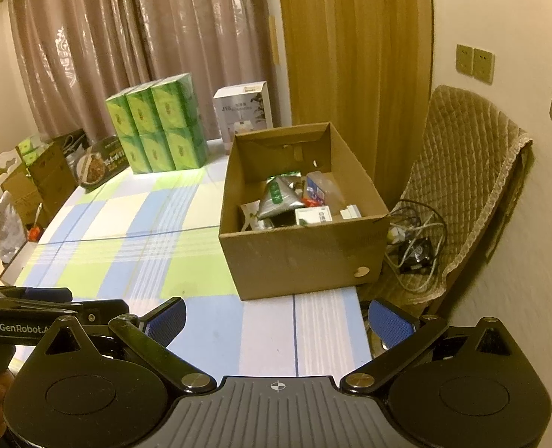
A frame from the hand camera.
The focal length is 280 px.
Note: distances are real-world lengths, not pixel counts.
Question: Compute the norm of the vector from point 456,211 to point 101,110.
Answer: 1911 millimetres

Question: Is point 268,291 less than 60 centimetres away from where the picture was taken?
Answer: yes

